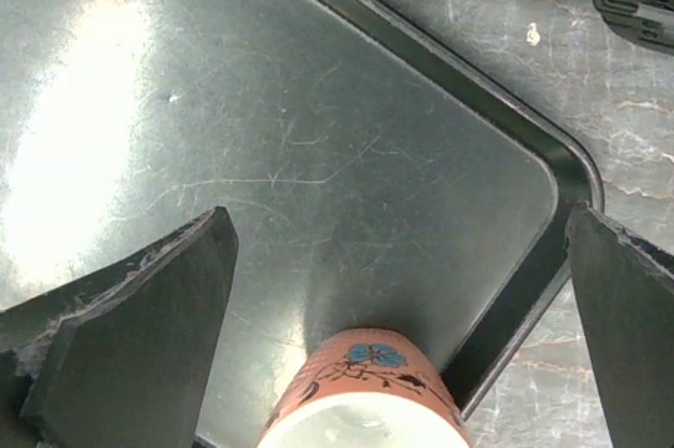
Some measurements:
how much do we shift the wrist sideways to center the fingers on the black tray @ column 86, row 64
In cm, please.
left: 15.0 cm
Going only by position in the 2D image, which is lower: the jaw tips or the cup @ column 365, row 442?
the cup @ column 365, row 442
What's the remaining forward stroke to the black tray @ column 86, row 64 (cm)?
approx. 14.0 cm
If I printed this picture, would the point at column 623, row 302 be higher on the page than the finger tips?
no
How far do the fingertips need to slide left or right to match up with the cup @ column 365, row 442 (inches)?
left: 0.5 in
